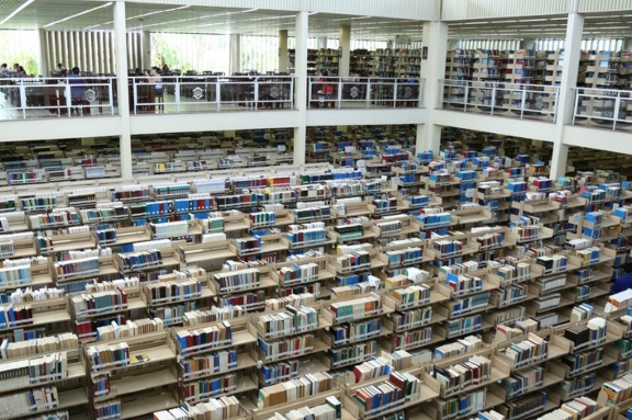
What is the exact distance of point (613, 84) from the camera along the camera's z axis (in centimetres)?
1696

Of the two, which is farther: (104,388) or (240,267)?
(240,267)

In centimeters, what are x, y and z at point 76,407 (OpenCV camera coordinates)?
(-263, 217, 642)

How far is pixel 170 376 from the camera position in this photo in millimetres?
6611

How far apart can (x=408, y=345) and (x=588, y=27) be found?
14.4 meters

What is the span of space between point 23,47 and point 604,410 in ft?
83.9

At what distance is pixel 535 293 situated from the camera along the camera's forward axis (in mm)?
9234

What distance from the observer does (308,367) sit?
7.46 m

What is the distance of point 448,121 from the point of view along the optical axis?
1763cm

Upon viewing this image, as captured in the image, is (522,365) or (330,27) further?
(330,27)

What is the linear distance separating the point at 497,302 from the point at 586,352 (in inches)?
60.1

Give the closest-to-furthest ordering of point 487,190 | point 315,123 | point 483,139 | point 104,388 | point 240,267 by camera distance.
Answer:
point 104,388, point 240,267, point 487,190, point 315,123, point 483,139

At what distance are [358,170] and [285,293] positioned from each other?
552 cm

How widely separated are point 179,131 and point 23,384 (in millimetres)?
8873

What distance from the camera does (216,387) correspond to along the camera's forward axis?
6.74 m

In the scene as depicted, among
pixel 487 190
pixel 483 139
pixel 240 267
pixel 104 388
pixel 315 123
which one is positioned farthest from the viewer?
pixel 483 139

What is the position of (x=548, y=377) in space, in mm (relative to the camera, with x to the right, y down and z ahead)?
(2743, 1997, 7347)

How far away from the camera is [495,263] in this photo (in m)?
9.05

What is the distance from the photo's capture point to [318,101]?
16178 mm

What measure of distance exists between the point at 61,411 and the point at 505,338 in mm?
5004

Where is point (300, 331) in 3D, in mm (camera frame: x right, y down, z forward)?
(-190, 1434, 7103)

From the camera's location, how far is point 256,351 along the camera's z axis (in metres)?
7.06

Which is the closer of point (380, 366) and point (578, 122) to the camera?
point (380, 366)
